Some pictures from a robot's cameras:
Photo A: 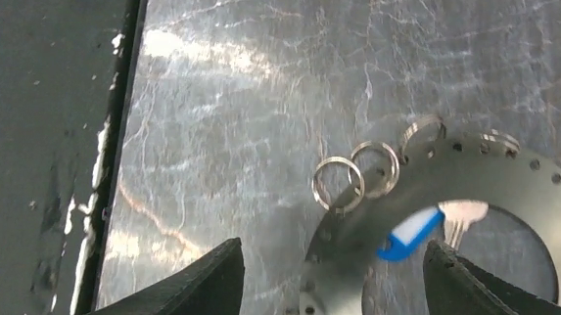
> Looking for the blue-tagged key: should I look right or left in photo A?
right
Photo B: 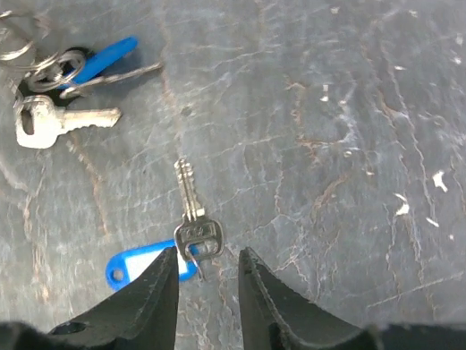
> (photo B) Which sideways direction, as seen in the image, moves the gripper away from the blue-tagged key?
right
